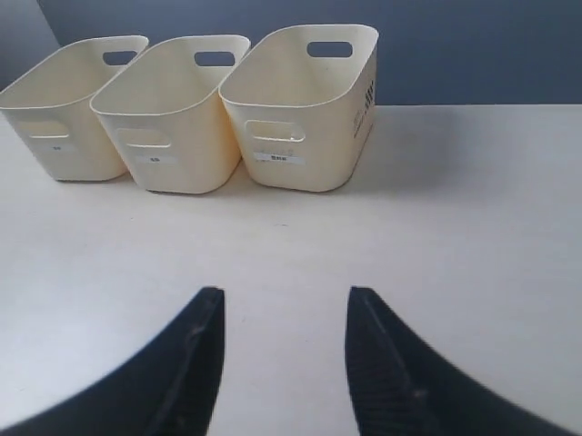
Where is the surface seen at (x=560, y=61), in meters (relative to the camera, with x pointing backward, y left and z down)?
(-0.906, -0.542, -0.276)

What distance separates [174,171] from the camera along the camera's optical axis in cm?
62.1

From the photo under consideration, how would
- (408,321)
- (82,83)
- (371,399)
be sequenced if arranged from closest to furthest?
(371,399)
(408,321)
(82,83)

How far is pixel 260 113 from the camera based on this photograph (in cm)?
53.7

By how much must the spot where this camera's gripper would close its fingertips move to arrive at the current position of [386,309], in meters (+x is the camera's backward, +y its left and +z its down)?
(0.017, -0.023, -0.006)

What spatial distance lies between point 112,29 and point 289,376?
3.557ft

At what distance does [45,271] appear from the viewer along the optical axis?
0.583 metres

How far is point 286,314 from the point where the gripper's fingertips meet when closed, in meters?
0.362

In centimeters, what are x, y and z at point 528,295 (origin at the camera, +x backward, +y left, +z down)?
(-44.2, -23.3, 9.5)

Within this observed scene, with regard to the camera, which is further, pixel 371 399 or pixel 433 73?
pixel 433 73

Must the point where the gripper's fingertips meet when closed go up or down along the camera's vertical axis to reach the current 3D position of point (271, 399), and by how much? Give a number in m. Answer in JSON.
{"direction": "down", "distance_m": 0.148}

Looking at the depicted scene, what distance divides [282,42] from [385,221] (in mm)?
342

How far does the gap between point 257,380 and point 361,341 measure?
35.1cm

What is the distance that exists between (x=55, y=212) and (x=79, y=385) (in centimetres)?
31.9

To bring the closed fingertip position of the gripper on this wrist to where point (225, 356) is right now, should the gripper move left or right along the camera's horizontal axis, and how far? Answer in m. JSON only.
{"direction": "left", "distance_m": 0.063}

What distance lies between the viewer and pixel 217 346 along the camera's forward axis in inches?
4.24

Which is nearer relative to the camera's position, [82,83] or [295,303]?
[295,303]

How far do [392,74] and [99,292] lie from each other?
0.782 meters

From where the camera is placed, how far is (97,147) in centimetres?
66.8

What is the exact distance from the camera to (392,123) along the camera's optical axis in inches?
28.11

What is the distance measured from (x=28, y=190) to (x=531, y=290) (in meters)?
0.733

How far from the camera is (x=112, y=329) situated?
494 millimetres

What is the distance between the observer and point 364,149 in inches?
26.49

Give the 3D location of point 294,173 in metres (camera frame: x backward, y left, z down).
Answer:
(-0.595, -0.006, -0.033)

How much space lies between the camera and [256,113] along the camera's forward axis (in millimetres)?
539

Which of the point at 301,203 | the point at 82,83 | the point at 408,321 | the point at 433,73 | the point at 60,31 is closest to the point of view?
the point at 408,321

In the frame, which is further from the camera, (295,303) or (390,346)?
(295,303)
